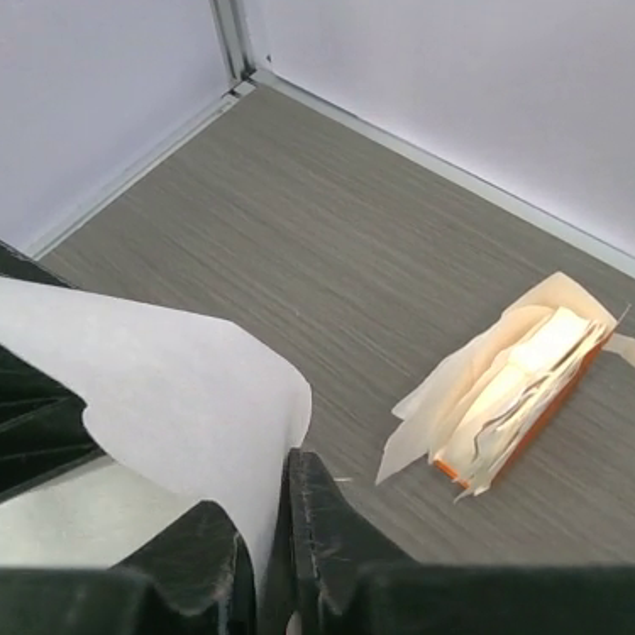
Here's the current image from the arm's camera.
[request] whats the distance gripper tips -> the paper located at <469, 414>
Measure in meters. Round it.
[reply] 0.37 m
